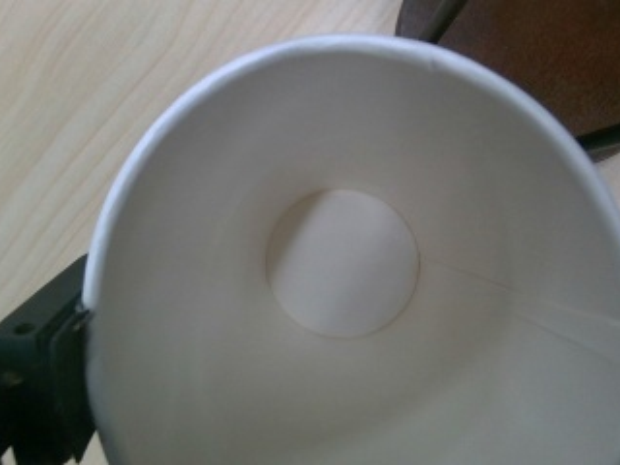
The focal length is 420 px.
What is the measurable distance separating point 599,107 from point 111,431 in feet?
0.618

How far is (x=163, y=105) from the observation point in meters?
0.176

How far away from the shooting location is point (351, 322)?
131mm

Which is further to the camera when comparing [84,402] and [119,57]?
[119,57]

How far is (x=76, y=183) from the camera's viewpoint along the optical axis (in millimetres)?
175

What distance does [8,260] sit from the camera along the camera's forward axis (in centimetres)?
17.5

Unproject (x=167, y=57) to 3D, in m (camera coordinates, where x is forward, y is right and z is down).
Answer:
(0.177, -0.061, -0.076)

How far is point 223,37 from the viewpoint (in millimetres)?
177

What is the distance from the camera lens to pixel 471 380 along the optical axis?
0.273ft

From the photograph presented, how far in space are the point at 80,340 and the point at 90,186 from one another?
0.136 meters

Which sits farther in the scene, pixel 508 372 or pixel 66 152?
pixel 66 152

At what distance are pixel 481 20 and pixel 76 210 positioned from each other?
182 millimetres

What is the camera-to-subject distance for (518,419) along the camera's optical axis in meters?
0.071

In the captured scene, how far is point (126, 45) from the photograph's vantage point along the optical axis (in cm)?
17.7

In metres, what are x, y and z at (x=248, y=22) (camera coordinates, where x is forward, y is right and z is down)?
(0.177, -0.026, -0.090)

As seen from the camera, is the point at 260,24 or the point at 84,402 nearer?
the point at 84,402

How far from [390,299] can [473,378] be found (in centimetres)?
4.6
